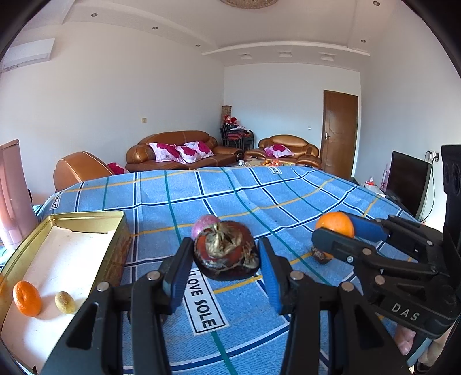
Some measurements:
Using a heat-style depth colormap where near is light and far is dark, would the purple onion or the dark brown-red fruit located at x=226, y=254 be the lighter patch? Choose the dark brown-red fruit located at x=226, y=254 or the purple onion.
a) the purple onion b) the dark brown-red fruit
b)
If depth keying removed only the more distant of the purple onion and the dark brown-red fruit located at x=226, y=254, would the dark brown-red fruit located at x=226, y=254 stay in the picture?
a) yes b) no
a)
